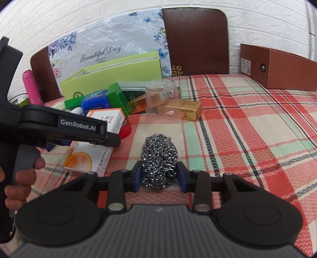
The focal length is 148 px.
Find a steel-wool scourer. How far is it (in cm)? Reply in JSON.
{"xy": [159, 161], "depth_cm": 13.3}
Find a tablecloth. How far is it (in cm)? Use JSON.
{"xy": [247, 123], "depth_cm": 22.6}
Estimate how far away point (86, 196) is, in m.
0.062
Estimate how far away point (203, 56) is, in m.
0.434
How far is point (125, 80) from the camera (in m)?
0.333
